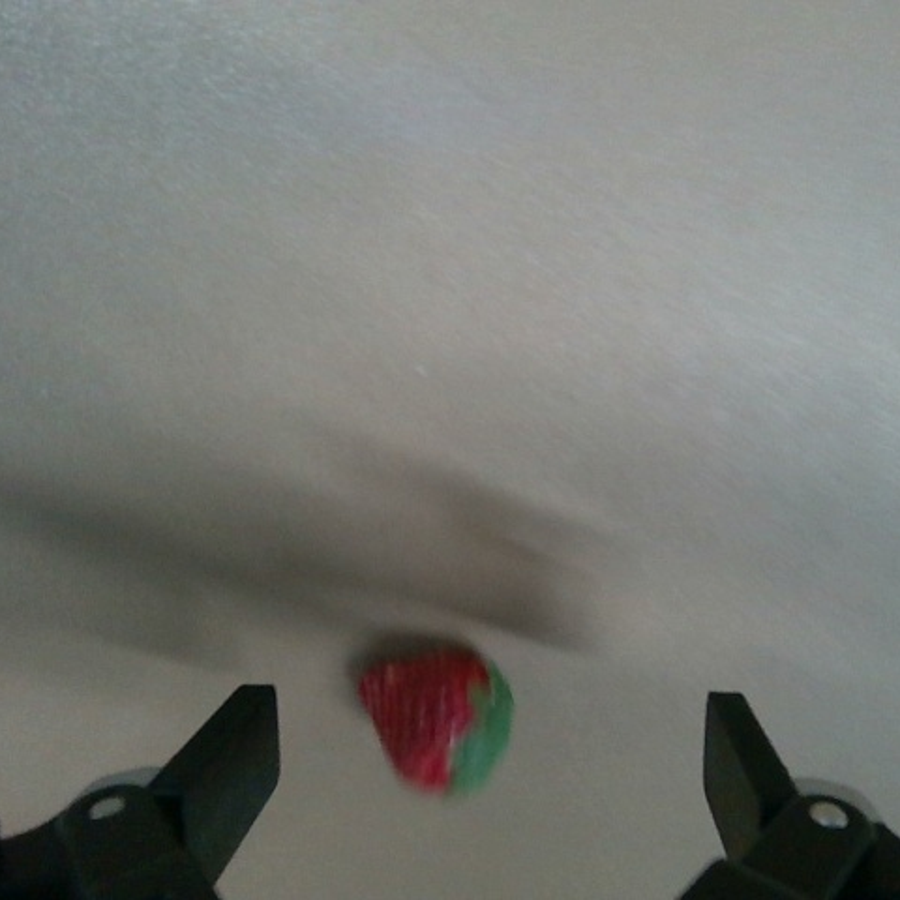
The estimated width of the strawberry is 31 mm.
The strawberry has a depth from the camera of 166 mm.
